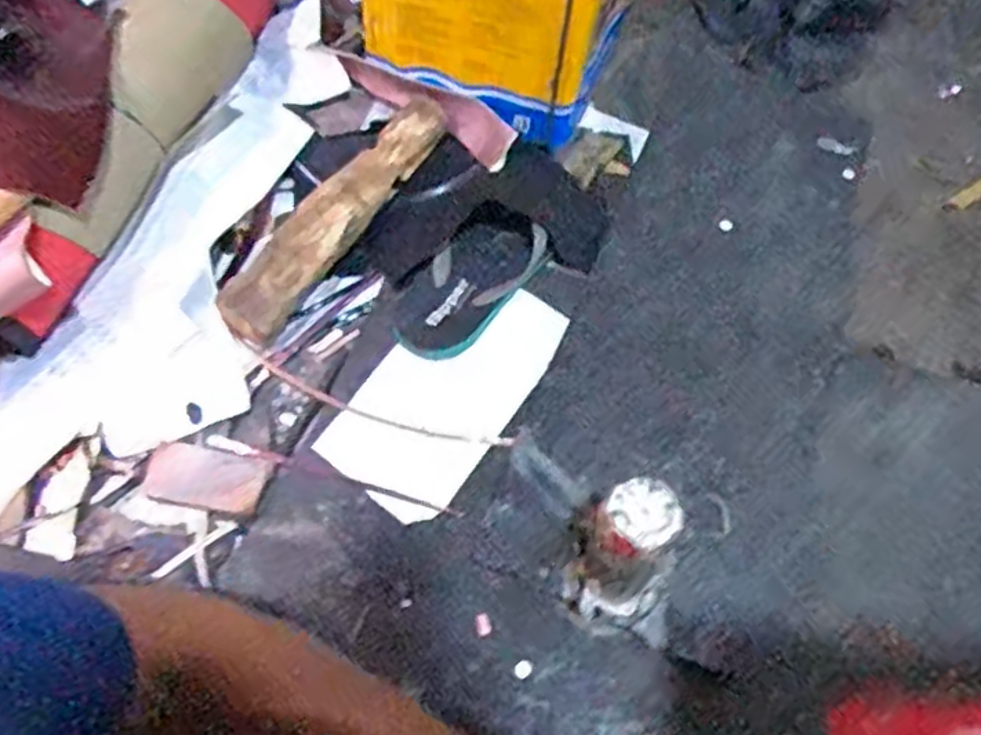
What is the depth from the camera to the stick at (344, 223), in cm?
78.4
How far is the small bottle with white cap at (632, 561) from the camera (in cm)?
57.5
